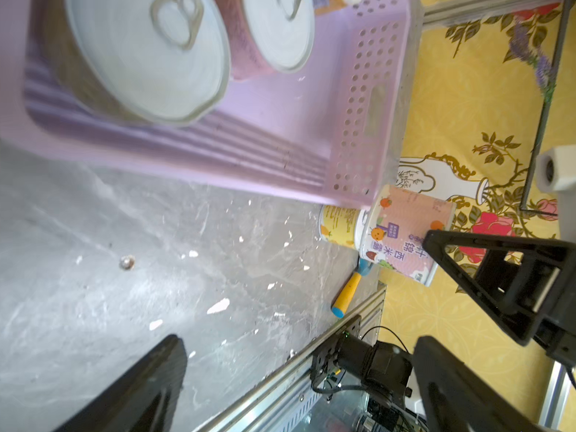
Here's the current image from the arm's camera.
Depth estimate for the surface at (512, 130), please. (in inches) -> 22.6 inches
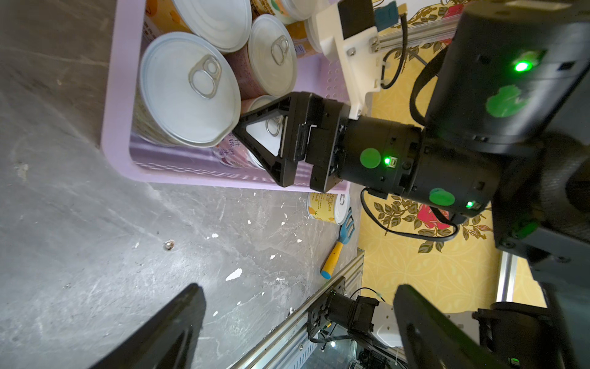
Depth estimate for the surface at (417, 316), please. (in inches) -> 3.0 inches
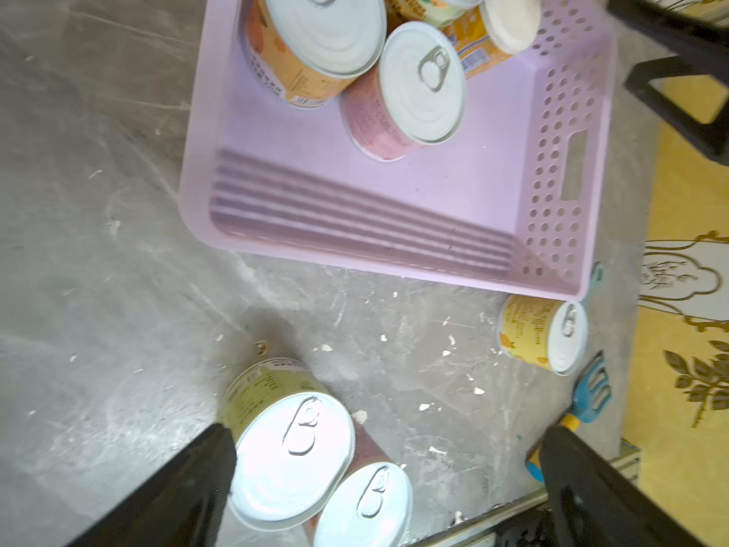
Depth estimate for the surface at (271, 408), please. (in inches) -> 7.5 inches
